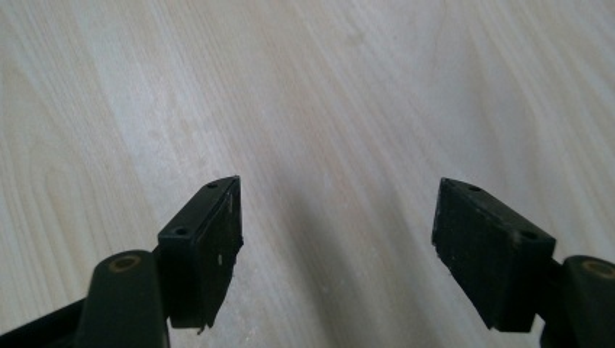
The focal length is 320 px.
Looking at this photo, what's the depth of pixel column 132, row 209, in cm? 13.4 cm
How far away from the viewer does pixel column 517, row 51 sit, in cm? 12.9 cm
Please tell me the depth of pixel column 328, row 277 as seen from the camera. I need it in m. 0.126 m
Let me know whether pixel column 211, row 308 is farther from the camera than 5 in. no
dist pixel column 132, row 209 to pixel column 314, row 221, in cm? 7.7 cm
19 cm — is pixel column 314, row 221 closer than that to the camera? yes
